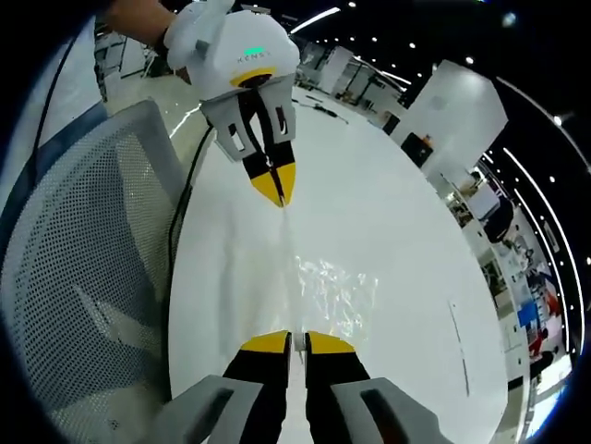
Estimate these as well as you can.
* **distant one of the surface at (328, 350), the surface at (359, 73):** the surface at (359, 73)
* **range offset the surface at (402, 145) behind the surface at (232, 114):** 6 feet
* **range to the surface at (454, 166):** 6 feet
